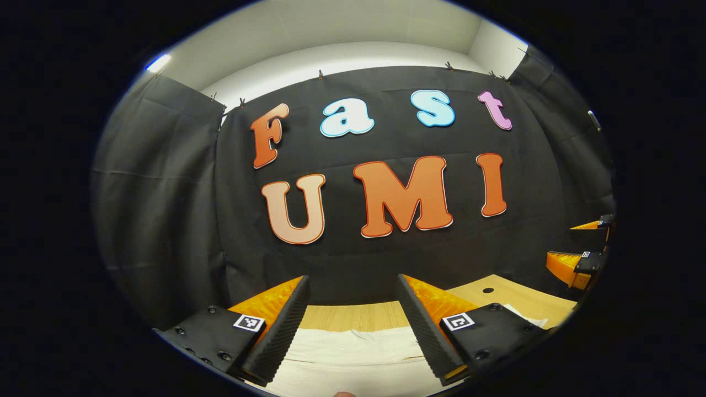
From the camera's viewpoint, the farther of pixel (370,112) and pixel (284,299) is pixel (370,112).
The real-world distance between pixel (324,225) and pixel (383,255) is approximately 11 inches.
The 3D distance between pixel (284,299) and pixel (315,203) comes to 23 inches.
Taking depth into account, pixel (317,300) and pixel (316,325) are 6 inches apart.
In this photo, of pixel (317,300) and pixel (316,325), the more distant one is pixel (317,300).
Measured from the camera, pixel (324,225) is 27 inches away.
